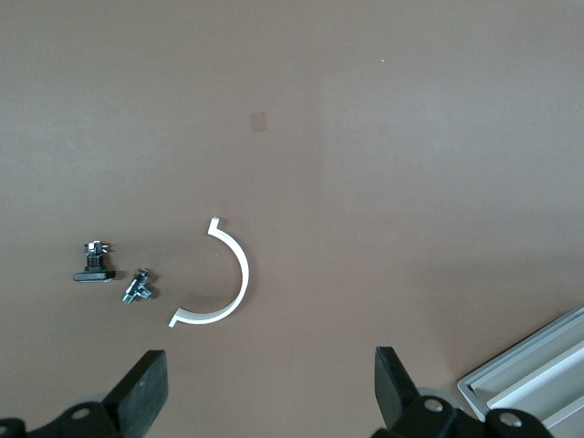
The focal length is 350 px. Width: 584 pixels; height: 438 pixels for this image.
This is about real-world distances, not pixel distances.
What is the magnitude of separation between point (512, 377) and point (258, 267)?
45.8 cm

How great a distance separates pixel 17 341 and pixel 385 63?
0.759 m

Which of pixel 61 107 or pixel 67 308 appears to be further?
pixel 67 308

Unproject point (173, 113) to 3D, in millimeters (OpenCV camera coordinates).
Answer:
(-189, -171, 549)

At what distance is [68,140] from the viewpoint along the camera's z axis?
55.1 cm

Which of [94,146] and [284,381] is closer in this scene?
[94,146]

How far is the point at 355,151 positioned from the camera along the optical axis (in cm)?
56.4

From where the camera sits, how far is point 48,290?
0.583 meters

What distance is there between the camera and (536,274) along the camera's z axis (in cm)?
59.9

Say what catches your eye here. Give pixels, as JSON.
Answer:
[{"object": "white half ring", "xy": [244, 274]}]

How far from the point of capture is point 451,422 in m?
0.096

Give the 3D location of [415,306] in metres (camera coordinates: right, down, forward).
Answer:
(0.206, 0.142, 0.603)

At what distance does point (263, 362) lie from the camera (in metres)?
0.611

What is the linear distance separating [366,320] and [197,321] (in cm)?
28.4

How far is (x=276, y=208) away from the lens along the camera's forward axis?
574mm

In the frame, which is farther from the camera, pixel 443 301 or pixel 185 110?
pixel 443 301

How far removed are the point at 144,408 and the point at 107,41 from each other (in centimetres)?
57.7

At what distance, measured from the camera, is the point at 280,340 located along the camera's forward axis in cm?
60.6
